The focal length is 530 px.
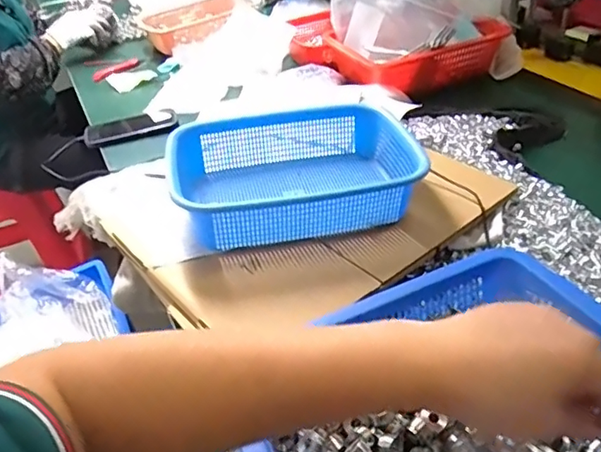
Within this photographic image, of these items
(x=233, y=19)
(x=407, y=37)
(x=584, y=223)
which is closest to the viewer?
(x=584, y=223)

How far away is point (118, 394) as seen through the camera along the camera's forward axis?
0.904ft

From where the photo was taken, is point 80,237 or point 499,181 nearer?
point 499,181

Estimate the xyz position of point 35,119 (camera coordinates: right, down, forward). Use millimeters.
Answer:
(-674, -272, 1350)

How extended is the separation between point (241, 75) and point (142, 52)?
355mm

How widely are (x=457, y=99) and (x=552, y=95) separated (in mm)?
173

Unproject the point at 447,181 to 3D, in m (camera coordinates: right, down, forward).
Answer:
(0.184, -0.056, 0.663)

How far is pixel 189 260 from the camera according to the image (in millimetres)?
573

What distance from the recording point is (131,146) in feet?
3.162

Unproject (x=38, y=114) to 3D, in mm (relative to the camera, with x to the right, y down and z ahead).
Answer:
(-665, -282, 1347)

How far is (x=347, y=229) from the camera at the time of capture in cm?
59.7

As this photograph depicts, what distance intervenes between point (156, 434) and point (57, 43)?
1.145 meters

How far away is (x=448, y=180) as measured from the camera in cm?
66.6

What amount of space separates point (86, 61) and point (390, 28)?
0.755 m

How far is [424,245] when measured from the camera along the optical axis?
0.585 meters

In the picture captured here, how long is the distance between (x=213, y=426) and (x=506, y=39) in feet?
3.070

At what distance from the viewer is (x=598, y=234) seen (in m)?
0.622

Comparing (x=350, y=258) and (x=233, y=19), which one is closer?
(x=350, y=258)

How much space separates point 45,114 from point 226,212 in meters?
1.056

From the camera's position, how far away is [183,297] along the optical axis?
21.81 inches

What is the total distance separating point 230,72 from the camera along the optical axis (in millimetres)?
1090

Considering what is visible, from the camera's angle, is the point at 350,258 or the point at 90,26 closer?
the point at 350,258

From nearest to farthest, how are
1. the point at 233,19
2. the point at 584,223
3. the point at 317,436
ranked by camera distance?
1. the point at 317,436
2. the point at 584,223
3. the point at 233,19
